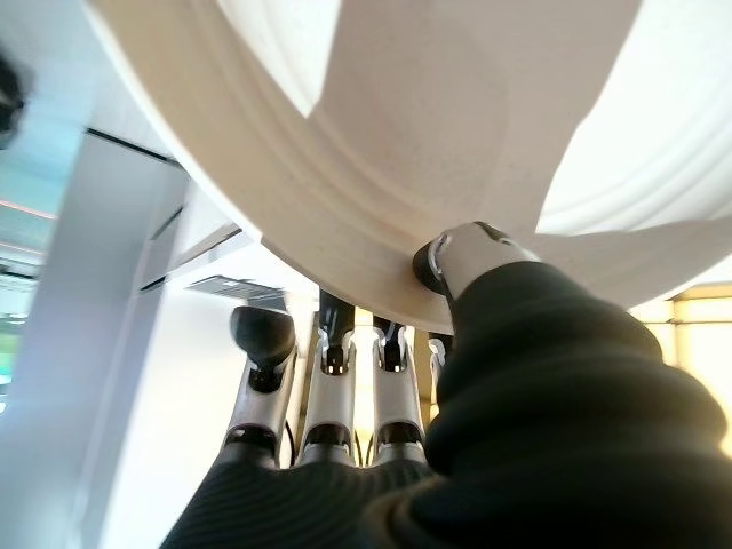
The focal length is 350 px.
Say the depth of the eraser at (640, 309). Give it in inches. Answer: No eraser in view, so I can't say.
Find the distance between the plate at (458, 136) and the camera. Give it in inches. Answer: Depth: 5.0 in.
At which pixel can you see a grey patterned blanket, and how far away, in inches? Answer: I can't tell, because I don't see any grey patterned blanket.
